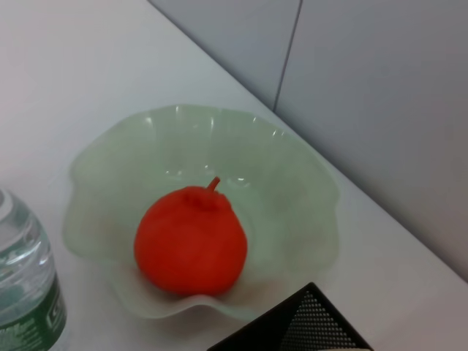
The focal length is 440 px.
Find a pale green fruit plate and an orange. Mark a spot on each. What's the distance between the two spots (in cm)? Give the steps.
Pale green fruit plate: at (292, 183), depth ≈ 39.3 cm
Orange: at (191, 240), depth ≈ 30.7 cm
Difference across the image ≈ 8.9 cm
Depth difference = 39.3 − 30.7 = 8.6 cm
Distance = √(difference across the image² + depth difference²) = √(8.9² + 8.6²) = 12.4 cm
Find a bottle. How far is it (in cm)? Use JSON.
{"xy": [25, 293], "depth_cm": 22.6}
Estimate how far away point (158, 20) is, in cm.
62.7
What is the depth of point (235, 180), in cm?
42.3
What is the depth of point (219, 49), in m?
0.574
